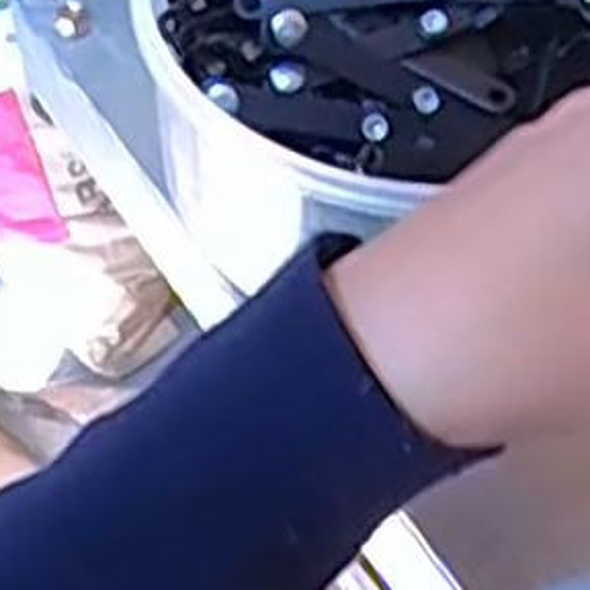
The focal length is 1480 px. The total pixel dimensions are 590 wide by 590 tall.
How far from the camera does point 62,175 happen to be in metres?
1.309

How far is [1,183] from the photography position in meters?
1.317

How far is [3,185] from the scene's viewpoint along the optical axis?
4.325 ft

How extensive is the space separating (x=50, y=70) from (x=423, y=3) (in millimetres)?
149

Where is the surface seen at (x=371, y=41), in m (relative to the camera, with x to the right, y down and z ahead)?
(0.018, -0.060, 0.354)

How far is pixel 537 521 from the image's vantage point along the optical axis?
0.358 m

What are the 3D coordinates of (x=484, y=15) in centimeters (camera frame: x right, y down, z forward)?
(4.5, -6.6, 35.6)

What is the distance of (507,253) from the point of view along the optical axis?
0.271m

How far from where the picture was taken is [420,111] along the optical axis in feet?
1.159

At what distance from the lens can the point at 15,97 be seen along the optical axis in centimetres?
125.3

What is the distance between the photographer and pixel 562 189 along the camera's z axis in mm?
276

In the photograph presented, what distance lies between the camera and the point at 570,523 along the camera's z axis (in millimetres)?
360

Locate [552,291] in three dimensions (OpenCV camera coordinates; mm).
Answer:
(46, 0, 266)
